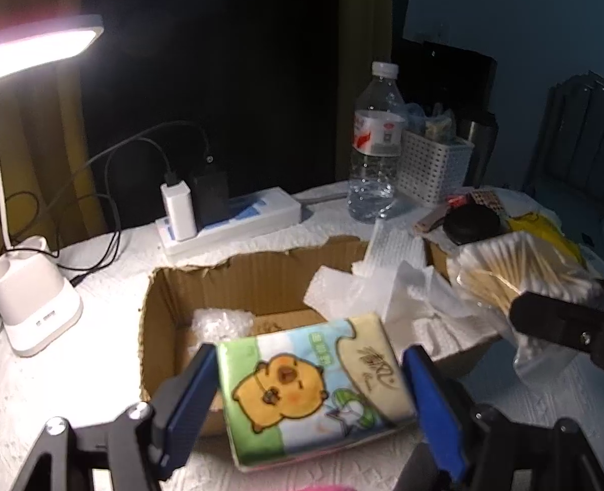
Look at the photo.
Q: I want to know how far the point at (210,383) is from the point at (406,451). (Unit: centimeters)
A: 17.2
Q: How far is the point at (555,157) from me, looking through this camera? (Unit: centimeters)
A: 146.8
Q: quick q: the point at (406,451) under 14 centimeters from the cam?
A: No.
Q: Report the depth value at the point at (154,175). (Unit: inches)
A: 26.5
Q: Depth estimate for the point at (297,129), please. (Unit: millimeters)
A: 948
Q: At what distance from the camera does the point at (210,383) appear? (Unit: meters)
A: 0.097
